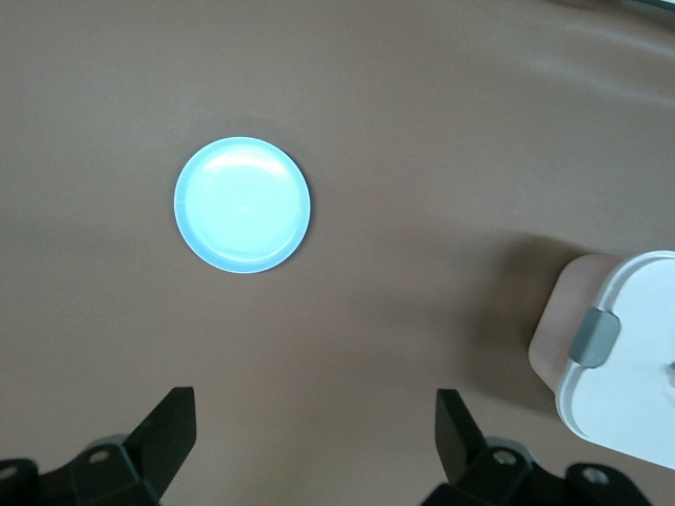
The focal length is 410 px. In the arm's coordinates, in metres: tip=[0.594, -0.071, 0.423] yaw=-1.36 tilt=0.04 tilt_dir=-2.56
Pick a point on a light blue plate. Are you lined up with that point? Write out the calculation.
Light blue plate: at (243, 206)
Spot straight below the gripper: (329, 262)
Gap right in the image: about -0.118 m
Gap up in the image: about 0.085 m
Image right, in the arm's axes = (cos(yaw), sin(yaw)) = (cos(-1.36), sin(-1.36)) = (0.209, -0.978)
Image up, in the arm's axes = (-sin(yaw), cos(yaw)) = (0.978, 0.209)
Move = gap right * image right + gap up * image up = -0.118 * (0.209, -0.978) + 0.085 * (0.978, 0.209) = (0.058, 0.133) m
Target = tip + move = (0.594, -0.071) + (0.058, 0.133) = (0.652, 0.062) m
Length of the move = sqrt(0.058^2 + 0.133^2) = 0.145 m
Lined up (within 0.02 m)? 0.145 >= 0.02, so no
